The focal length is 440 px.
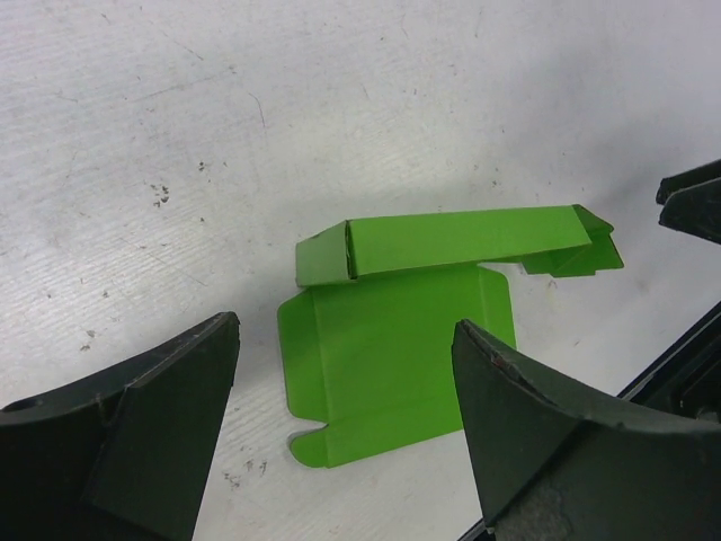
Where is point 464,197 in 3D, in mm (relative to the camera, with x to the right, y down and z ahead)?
(71, -52, 296)

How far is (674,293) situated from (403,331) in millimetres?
261

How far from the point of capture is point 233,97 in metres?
0.242

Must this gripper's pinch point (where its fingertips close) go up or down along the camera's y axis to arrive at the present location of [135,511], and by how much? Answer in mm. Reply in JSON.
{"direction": "down", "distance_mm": 28}

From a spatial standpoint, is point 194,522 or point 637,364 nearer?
point 194,522

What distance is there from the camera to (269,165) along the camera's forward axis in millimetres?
247

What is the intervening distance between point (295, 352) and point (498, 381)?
0.533 feet

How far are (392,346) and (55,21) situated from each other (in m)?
0.241

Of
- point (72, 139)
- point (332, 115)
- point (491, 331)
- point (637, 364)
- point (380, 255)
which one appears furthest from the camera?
point (637, 364)

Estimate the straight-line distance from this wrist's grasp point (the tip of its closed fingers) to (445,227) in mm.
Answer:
64

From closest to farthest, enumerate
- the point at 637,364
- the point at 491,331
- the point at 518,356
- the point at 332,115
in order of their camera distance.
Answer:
the point at 518,356
the point at 332,115
the point at 491,331
the point at 637,364

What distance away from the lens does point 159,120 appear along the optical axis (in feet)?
0.744

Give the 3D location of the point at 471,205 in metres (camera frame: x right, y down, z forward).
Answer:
(0.076, -0.047, 0.297)

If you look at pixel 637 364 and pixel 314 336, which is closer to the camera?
pixel 314 336

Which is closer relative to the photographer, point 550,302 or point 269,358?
point 269,358

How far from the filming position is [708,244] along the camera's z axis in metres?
0.392

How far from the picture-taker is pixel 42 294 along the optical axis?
8.00 inches

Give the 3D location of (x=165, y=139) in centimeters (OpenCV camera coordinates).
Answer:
(-10.0, -7.0, 22.7)

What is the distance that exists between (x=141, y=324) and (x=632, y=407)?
210 millimetres

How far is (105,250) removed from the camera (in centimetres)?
21.4

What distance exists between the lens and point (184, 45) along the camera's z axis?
0.233 m

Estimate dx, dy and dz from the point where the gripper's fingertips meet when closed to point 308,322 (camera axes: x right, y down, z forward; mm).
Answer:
(-23, 9, 99)

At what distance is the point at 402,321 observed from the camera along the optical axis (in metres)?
0.271

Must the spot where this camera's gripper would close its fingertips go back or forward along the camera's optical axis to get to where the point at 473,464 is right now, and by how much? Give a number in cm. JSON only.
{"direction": "back", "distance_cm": 3.0}

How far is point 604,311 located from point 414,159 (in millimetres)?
193

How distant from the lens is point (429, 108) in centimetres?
28.9

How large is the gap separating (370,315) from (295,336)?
0.046 meters
